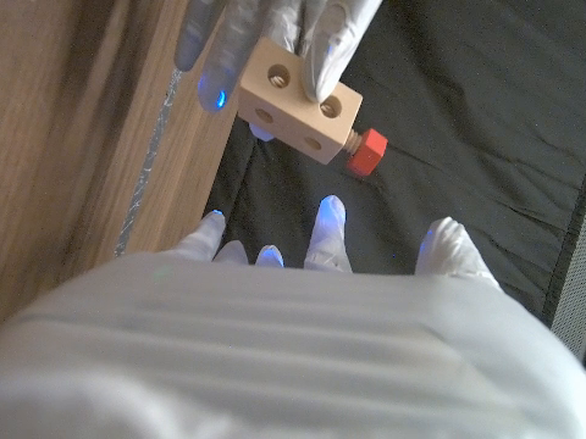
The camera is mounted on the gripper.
Say the depth of the surface at <27, 21>. In mm, please. Answer in JSON. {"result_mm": 135}
i need the depth for the surface at <130, 137>
In mm, please. Answer in JSON. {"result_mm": 239}
The surface at <25, 26>: less than 300 millimeters from camera? Answer in JSON. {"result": true}
Length of the straight line joining the surface at <585, 316> and the surface at <412, 206>? In mm, please. Answer in JSON. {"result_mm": 1161}
Please estimate how far the surface at <27, 21> lies from the surface at <535, 227>. In mm, please. Answer in JSON. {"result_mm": 851}
Of the surface at <585, 316> and the surface at <407, 184>, which sits deeper in the scene? Answer in JSON. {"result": "surface at <585, 316>"}
